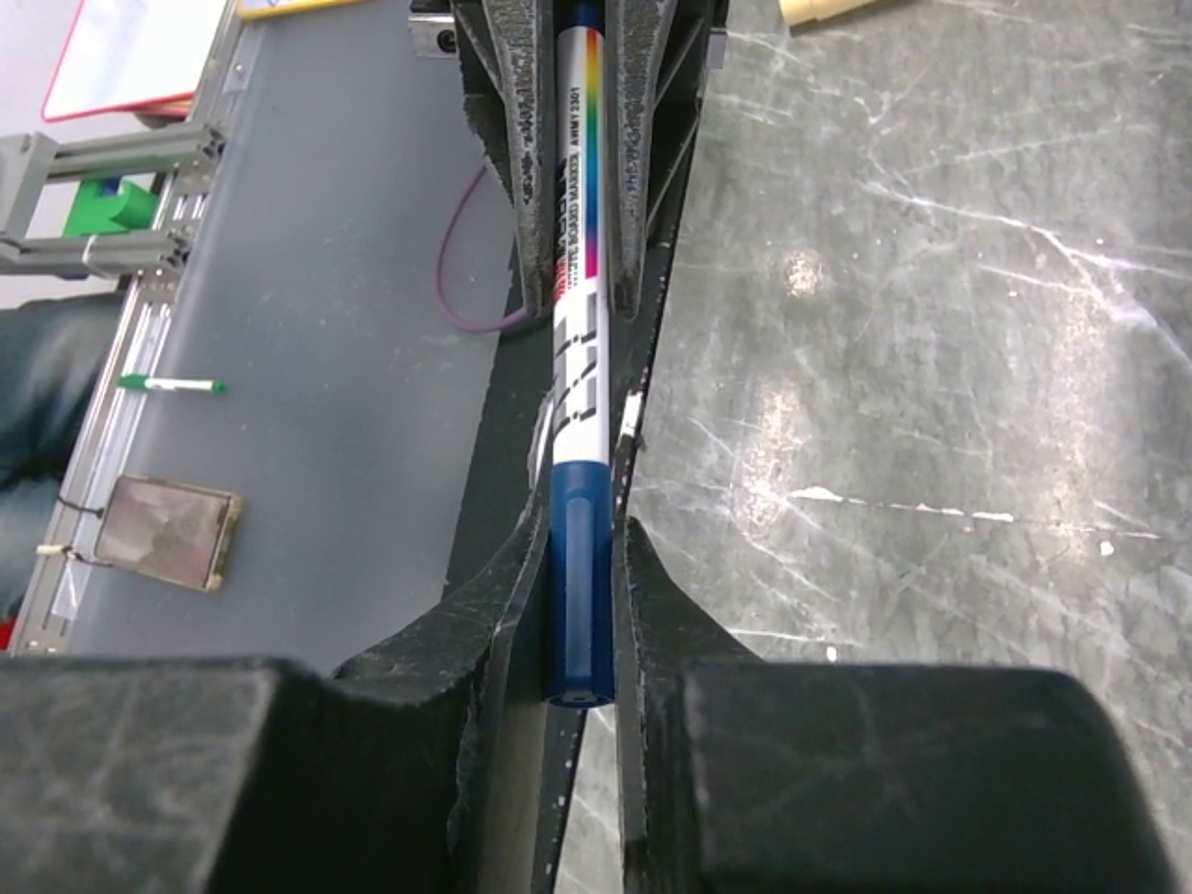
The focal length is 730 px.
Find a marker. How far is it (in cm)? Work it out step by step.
Position in the image: (582, 475)
Opposite edges: (554, 354), (608, 354)
Apparent size = 608 - 554 = 54 px
Real size ≈ 1.0 cm
Depth = focal length · real size / apparent size = 730 · 1.0 / 54 = 13.5 cm
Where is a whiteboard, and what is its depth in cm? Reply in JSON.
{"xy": [135, 54], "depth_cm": 100.2}
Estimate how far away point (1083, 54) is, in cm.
41.8
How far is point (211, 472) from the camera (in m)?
0.62
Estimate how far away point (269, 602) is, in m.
0.55
